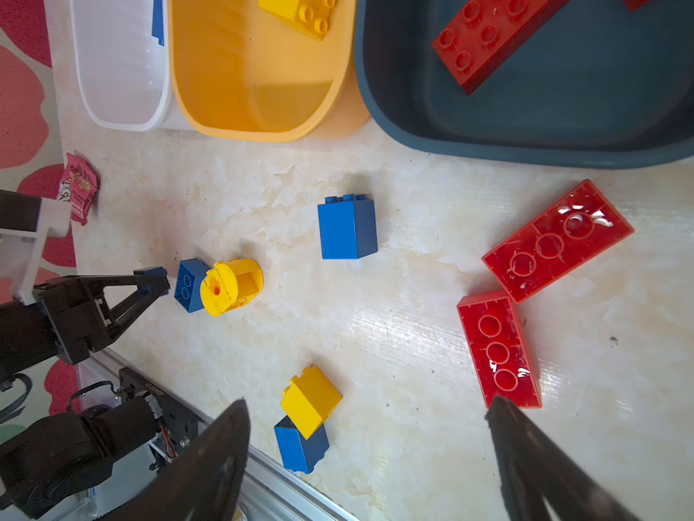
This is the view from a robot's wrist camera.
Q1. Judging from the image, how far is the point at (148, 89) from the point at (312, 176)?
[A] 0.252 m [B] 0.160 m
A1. A

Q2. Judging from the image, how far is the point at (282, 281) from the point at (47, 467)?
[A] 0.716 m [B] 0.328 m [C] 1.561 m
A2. B

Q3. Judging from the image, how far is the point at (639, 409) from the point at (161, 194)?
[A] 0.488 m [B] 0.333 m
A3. A

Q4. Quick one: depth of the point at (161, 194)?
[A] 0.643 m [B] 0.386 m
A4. B

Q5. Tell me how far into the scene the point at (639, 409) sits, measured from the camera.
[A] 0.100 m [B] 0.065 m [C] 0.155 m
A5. C

